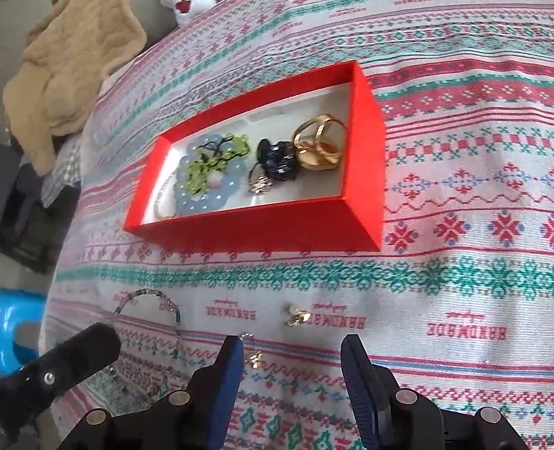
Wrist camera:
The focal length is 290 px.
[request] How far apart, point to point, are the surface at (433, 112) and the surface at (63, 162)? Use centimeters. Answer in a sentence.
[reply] Between the surface at (433, 112) and the surface at (63, 162), the distance is 115.0 cm.
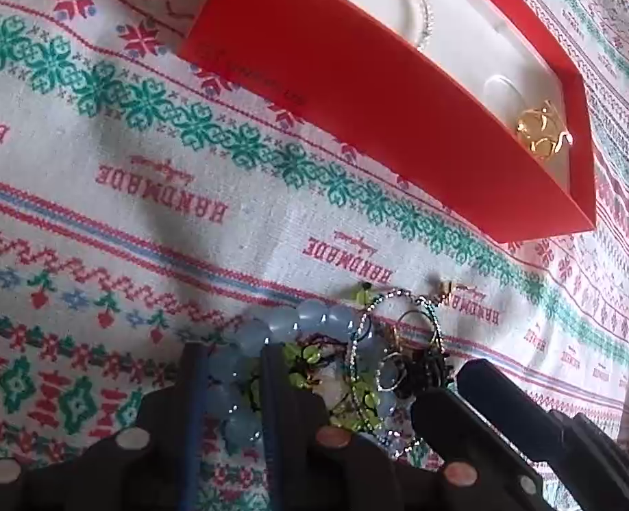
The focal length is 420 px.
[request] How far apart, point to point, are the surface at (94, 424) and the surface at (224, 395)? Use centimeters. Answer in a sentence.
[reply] Between the surface at (94, 424) and the surface at (224, 395), the distance is 4.1 cm.
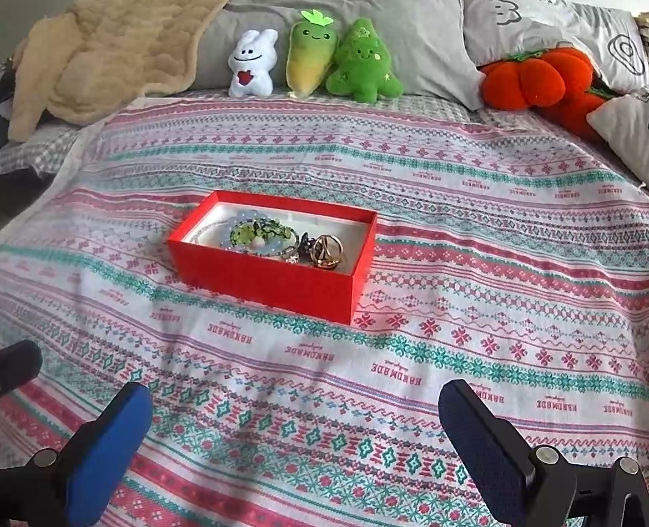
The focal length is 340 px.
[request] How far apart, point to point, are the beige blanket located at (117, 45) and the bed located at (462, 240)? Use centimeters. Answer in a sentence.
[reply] Between the beige blanket located at (117, 45) and the bed located at (462, 240), the distance is 111.0 cm.
